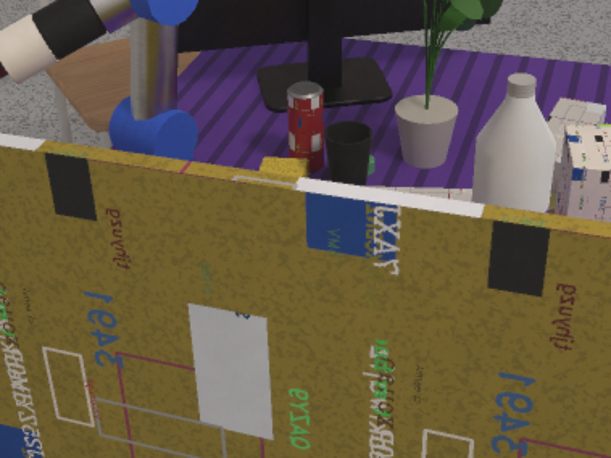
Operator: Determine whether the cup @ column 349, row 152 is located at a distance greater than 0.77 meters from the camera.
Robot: Yes.
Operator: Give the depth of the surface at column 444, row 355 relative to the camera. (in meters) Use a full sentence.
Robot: The surface at column 444, row 355 sits 0.88 meters from the camera.
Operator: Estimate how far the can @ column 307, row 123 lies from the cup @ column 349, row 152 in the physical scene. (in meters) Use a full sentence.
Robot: In the real scene, the cup @ column 349, row 152 and the can @ column 307, row 123 are separated by 0.11 meters, point to point.
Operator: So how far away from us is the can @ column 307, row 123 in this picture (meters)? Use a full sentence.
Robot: Measured from the camera, the can @ column 307, row 123 is 1.52 meters away.
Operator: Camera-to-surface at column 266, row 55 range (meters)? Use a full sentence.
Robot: From where the picture was taken, the surface at column 266, row 55 is about 1.93 meters away.
